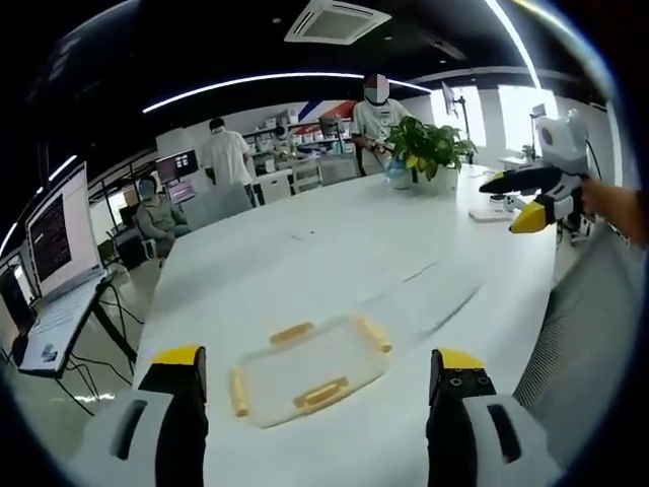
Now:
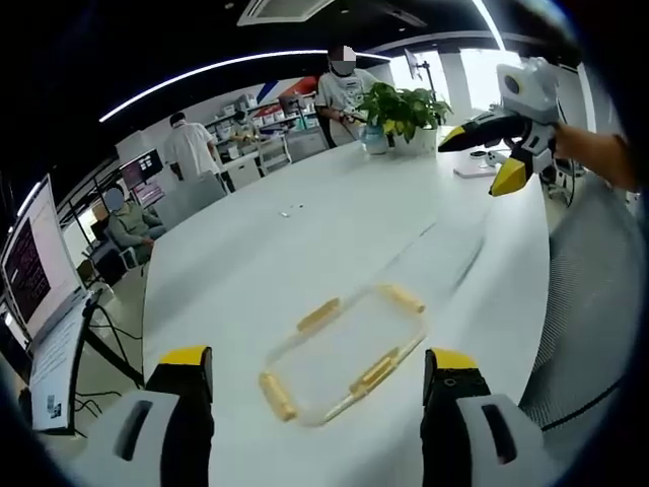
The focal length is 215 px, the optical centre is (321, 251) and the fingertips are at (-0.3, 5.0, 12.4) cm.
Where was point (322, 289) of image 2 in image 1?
[305, 312]
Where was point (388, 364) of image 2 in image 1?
[335, 391]
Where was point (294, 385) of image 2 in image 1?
[254, 388]
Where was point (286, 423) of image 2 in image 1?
[238, 418]
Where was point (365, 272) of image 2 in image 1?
[350, 301]
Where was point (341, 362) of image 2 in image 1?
[299, 379]
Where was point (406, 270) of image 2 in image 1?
[387, 307]
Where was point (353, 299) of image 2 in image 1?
[327, 326]
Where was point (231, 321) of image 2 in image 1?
[223, 323]
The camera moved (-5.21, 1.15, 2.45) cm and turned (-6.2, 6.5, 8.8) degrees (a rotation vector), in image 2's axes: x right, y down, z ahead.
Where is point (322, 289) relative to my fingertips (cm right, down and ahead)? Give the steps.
In image 1: (305, 312)
Lens distortion: small
With the camera's turn undone = (305, 312) rotated by (6.2, -6.5, -8.8) degrees = (289, 292)
Disparity in x = 289 - 322 = -33 px
Pixels from centre = 289 - 321 = -32 px
Depth = (focal length * move right - pixels from centre * move ahead) / disparity = (215 * (-5.21) - (-32) * 2.45) / (-33) = (-1120.15 - (-78.4)) / (-33) = -1041.75 / (-33) = 31.6 cm
Right of the camera ~ 0.3 cm
Down from the camera ~ 5.6 cm
From the fingertips = (right, down, depth) - fingertips = (0.3, 5.6, 31.6) - (-0.3, 5.0, 12.4) = (0.6, 0.6, 19.2) cm
If I closed now, would that point be between the fingertips? no
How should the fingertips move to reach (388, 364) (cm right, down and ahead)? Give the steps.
In image 1: (335, 391)
Lens distortion: too large to triangulate
Depth ~ 17.7 cm
Right of the camera ~ 6.4 cm
Down from the camera ~ 10.8 cm
From the fingertips = (right, down, depth) - fingertips = (6.4, 10.8, 17.7) - (-0.3, 5.0, 12.4) = (6.7, 5.8, 5.3) cm
If I closed now, would that point be between the fingertips? no
